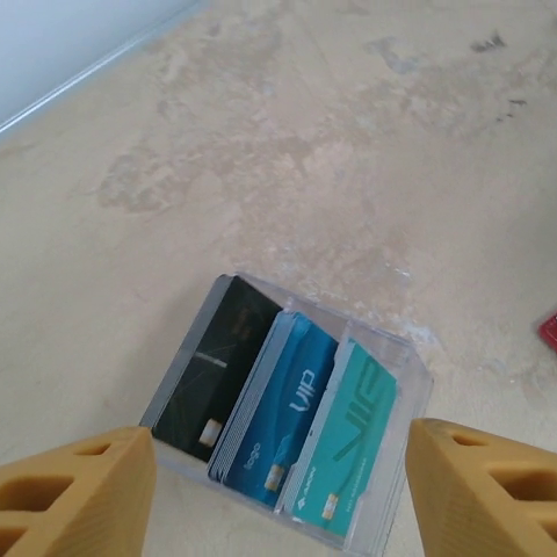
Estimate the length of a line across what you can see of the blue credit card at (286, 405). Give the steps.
Actual span ~ 8.6 cm
Opposite edges: (248, 495), (319, 330)
Apparent span = sqrt((319 - 248)**2 + (495 - 330)**2) = 180 px
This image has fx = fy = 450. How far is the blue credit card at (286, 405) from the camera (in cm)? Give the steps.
Distance = focal length * actual span / apparent span = 450 * 8.6 / 180 = 21.5 cm
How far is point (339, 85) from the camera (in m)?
0.397
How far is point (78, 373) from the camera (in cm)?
30.2
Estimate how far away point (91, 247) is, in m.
0.352
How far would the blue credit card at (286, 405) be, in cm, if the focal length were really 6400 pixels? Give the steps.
Distance = focal length * actual span / apparent span = 6400 * 8.6 / 180 = 305.8 cm
